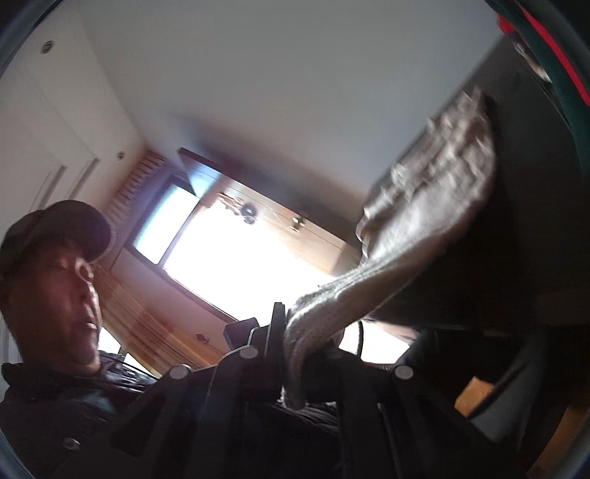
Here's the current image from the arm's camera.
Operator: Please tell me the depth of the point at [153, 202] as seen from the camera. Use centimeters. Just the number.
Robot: 240.3
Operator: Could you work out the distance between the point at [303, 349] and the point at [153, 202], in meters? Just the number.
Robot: 2.976
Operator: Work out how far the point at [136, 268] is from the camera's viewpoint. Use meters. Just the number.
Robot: 2.254
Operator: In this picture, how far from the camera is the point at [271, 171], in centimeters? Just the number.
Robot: 137.4
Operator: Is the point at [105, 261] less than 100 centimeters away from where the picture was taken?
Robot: No.
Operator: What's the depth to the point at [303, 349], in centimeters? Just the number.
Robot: 7.8
